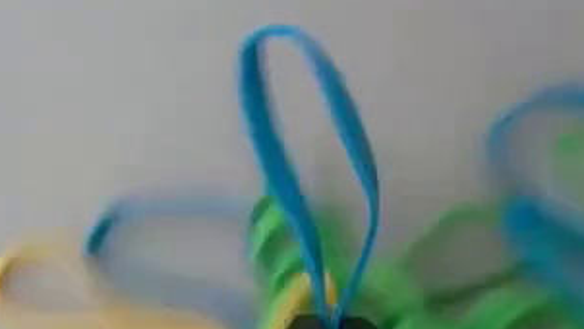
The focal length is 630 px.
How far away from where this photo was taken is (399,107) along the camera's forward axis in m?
0.186

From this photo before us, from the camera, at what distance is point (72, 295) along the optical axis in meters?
0.171

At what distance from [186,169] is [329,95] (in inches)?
1.85

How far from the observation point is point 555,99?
0.186m

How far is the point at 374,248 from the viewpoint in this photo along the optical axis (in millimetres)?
173

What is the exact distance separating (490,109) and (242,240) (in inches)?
3.19

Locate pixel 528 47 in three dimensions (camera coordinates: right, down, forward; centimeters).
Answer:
(7.0, -3.4, 19.2)

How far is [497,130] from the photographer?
0.184 meters

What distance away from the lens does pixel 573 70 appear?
0.189m

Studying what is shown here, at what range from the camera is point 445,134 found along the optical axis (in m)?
0.184

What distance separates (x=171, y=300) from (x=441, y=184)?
8.3 cm

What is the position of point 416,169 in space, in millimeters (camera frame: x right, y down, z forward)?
(35, 2, 181)

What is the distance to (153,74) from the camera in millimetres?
191

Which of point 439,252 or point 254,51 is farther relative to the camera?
point 254,51

